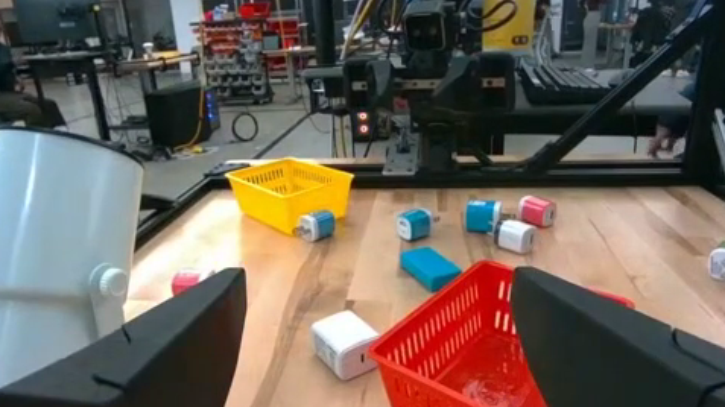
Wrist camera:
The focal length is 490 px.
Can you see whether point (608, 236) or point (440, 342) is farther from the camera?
point (608, 236)
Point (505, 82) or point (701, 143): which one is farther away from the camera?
point (701, 143)
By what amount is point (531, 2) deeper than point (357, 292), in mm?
582mm
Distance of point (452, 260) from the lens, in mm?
532mm
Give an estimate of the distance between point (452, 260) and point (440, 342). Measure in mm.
186mm
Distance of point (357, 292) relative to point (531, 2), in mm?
859mm
